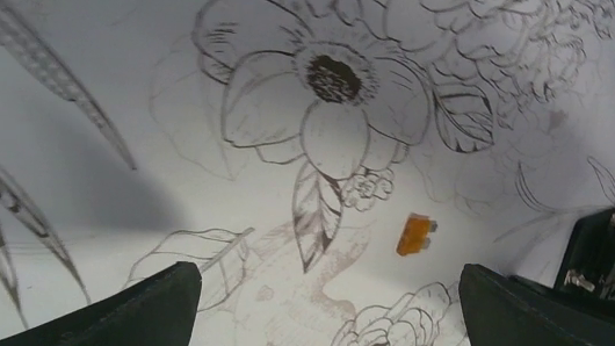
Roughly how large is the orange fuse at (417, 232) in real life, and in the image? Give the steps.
Actual size ~ 2.1 cm
Opposite edges: (408, 254), (425, 216)
Apparent size = sqrt((425 - 408)**2 + (254 - 216)**2) = 42 px
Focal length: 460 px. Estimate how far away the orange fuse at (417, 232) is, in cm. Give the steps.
Distance from the camera = focal length * actual size / apparent size = 460 * 2.1 / 42 = 23.0 cm
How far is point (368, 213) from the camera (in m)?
0.200
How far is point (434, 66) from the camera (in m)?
0.179
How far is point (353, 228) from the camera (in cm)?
20.1
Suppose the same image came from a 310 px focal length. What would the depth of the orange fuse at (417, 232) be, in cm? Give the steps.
Distance from the camera = focal length * actual size / apparent size = 310 * 2.1 / 42 = 15.5 cm
